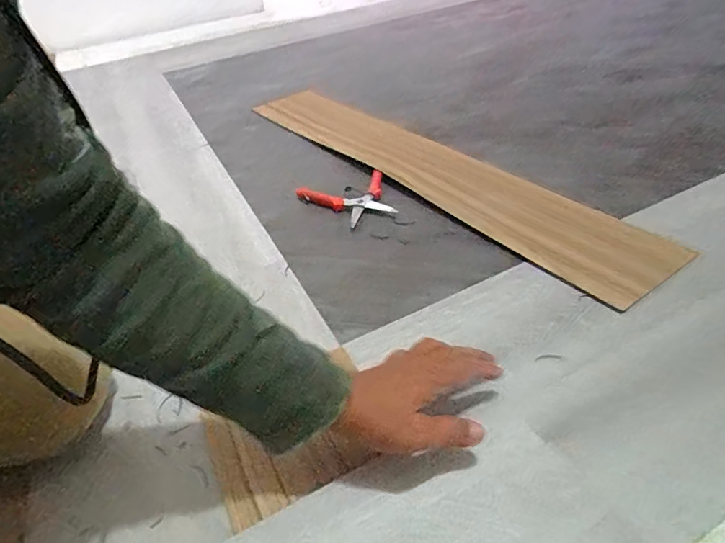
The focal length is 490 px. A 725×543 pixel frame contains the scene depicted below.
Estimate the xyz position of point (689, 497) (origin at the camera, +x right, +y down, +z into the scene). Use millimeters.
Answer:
(244, 168, 365)

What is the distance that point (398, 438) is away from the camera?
0.362 metres

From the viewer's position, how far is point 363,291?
23.41 inches

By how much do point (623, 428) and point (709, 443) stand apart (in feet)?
0.209

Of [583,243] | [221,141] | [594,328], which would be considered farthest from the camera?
[221,141]

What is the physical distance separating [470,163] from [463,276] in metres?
0.250

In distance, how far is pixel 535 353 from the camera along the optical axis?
0.481m

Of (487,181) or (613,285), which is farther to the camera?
(487,181)

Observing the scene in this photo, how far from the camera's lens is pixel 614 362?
0.466 m

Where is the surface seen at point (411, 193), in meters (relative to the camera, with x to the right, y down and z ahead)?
(0.073, -0.116, 0.728)

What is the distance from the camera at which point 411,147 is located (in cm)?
83.0

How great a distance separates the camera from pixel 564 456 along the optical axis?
1.293 ft

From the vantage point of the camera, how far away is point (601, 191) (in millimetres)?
886

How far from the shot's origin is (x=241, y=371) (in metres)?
0.330

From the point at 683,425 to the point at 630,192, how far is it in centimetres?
55.0

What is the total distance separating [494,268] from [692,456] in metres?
0.273

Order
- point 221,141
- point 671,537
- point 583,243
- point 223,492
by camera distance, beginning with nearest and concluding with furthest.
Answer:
point 671,537 → point 223,492 → point 583,243 → point 221,141

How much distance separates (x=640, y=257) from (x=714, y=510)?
280 millimetres

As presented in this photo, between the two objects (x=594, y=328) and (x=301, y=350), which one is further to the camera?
(x=594, y=328)

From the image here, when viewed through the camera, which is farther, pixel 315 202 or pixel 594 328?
pixel 315 202

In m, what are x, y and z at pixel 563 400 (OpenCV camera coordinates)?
(0.178, 0.115, 0.434)

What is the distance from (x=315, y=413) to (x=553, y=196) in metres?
0.479

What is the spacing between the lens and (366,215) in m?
0.697
